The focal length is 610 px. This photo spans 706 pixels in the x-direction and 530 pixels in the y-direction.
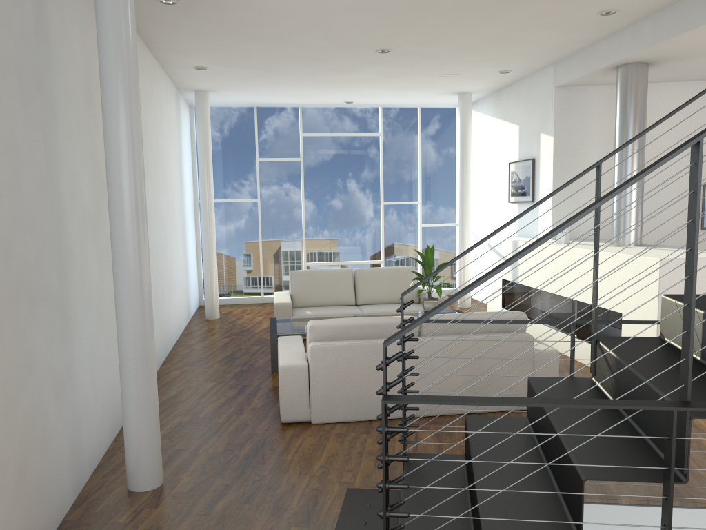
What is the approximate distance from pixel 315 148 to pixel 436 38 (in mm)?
3263

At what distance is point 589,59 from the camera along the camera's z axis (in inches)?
190

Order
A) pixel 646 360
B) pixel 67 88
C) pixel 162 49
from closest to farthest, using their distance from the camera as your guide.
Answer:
1. pixel 646 360
2. pixel 67 88
3. pixel 162 49

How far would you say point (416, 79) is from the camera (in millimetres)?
5997

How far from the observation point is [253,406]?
12.1 ft

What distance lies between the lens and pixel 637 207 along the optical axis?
4.65m

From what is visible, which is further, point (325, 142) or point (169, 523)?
point (325, 142)

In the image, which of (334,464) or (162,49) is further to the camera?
(162,49)

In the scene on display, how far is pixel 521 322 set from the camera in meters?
2.48

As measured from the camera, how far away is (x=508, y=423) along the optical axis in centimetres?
239

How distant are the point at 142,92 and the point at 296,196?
3.40 meters

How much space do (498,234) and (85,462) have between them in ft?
16.9

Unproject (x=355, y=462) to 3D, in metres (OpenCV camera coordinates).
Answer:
(0.01, 0.85, 2.85)

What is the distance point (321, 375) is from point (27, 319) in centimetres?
159

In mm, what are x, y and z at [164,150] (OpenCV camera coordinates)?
(-1620, -1118, 5252)

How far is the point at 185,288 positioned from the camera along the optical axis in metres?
6.33

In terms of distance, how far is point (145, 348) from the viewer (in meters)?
2.55

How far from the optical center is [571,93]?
5.41m

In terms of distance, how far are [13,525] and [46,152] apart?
133 centimetres

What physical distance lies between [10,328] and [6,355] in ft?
0.30

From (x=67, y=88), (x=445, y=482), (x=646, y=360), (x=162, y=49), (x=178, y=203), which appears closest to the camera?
(x=646, y=360)

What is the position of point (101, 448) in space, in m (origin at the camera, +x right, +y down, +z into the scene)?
(-1.22, 0.81, 2.95)

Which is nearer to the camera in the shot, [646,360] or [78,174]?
[646,360]
